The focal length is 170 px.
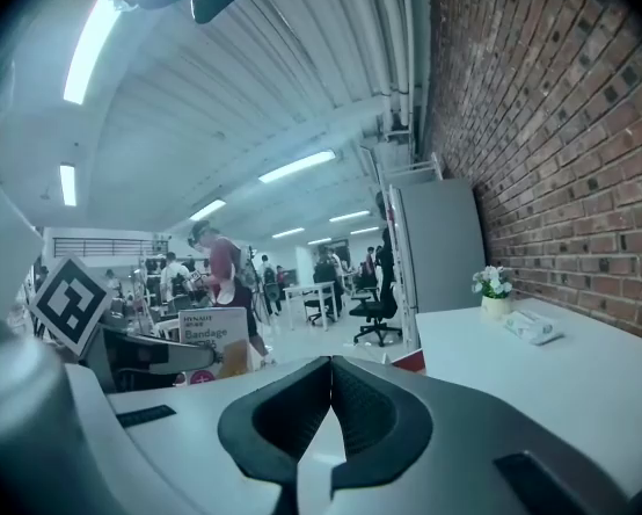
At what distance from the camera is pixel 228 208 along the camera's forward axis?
3.789 m

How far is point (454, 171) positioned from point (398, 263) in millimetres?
998

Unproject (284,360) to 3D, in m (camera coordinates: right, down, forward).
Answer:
(-0.462, 1.242, 1.916)

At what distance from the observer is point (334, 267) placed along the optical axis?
3.536m

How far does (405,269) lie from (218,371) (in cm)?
114.7

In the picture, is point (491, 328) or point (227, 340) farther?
point (491, 328)

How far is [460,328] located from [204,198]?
14.234 feet

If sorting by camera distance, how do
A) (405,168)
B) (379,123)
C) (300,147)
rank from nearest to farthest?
(405,168), (379,123), (300,147)

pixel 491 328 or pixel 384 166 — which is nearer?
pixel 491 328

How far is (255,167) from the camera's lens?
2723 mm

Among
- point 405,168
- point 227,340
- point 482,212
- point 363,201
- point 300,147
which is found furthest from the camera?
point 363,201

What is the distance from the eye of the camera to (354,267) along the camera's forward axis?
397.9 centimetres

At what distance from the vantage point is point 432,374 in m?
0.306

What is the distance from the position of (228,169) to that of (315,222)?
222.3 cm

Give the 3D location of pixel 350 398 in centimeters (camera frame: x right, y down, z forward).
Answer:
(1.5, 7.7, 7.8)

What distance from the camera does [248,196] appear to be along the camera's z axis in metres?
3.540

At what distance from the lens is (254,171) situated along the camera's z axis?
2.805 m

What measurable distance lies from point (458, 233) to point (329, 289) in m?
2.618

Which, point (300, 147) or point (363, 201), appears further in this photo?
point (363, 201)

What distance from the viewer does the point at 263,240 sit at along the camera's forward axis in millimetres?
4423

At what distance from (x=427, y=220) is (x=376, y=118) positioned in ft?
6.210

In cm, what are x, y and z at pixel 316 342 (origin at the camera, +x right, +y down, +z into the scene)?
(-7.1, 121.8, 233.2)

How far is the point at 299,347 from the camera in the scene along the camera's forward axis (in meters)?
2.250
